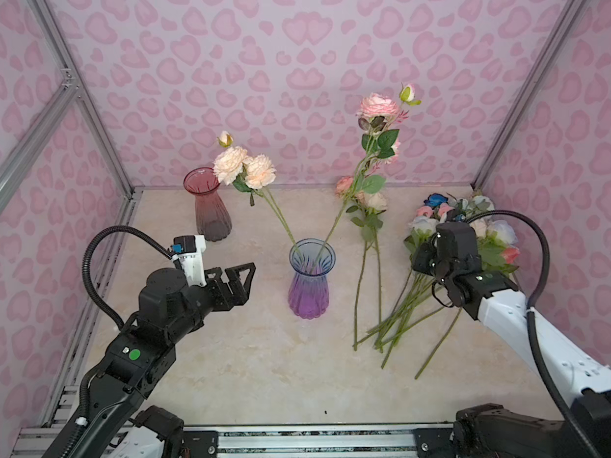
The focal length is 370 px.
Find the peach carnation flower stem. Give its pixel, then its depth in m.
(251, 175), 0.708 m
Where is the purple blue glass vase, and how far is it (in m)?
(313, 259), 0.827 m
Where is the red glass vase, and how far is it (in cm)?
(213, 219), 103.5 cm
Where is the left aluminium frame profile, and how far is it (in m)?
(73, 92), 0.907 m
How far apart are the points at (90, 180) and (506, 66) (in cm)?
118.1
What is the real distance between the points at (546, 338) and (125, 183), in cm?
118.6
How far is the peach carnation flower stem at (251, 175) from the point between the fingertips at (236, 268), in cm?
18.6
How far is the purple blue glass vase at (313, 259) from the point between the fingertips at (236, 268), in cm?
18.8
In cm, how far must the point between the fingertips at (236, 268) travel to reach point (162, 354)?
23.7
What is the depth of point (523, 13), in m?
0.860
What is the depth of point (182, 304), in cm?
54.7
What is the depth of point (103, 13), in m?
0.856
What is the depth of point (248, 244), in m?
1.086
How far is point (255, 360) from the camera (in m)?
0.876
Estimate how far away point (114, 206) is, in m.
1.202
